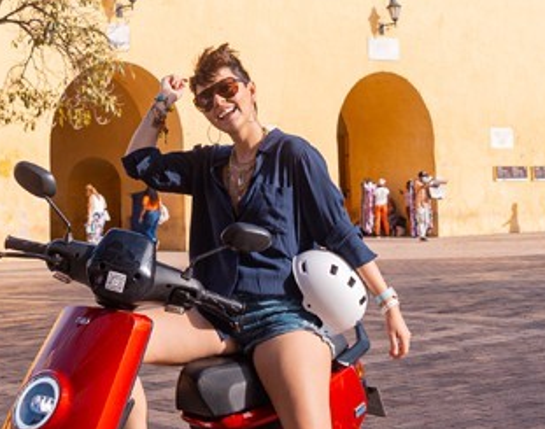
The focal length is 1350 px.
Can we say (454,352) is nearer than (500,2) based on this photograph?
Yes

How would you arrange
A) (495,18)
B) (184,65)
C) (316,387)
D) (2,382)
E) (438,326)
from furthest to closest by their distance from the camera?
(495,18) > (184,65) > (438,326) > (2,382) > (316,387)

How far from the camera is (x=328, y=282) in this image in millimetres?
3578

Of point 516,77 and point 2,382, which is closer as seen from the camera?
point 2,382

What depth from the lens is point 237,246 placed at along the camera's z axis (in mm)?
3367

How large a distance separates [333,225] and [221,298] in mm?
497

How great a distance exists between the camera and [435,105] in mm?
31373

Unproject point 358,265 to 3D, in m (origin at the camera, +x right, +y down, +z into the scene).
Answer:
(0.24, 0.14, 3.83)

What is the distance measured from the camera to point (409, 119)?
31944 millimetres

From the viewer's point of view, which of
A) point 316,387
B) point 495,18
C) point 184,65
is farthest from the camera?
point 495,18

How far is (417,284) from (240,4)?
13565 mm

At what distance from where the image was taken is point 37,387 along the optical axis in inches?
130

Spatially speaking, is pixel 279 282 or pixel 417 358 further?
pixel 417 358

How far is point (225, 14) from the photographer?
92.3 ft

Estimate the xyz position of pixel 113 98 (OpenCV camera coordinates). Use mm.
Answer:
(-2647, -1919, 22381)

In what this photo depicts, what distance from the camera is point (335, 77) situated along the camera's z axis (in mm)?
29793

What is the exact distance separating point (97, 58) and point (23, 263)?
5.24 m

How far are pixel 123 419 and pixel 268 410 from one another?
1.69 feet

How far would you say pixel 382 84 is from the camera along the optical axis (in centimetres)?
3199

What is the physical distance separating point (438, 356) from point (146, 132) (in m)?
5.61

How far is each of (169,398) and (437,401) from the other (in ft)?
5.04

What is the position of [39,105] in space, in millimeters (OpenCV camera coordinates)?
(-3631, -1693, 20967)

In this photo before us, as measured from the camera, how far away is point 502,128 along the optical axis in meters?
32.6
